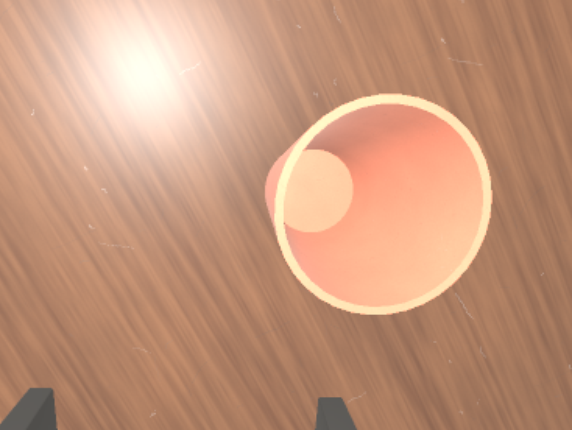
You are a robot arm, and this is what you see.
Tell me the distance from the camera to the cup at <381, 203>. A rough figure will do.

About 207 mm from the camera.

Tell me the distance from the camera to the spot at pixel <80, 66>. A rough figure will do.

About 197 mm from the camera.

Tell me the distance from the camera to the spot at pixel <24, 320>. A rough figure will do.

About 205 mm from the camera.

Tell me the distance from the camera to the spot at pixel <125, 92>. A rough figure will do.

About 203 mm from the camera.

Tell me the distance from the camera to the spot at pixel <303, 35>. A rough figure will do.

About 221 mm from the camera.

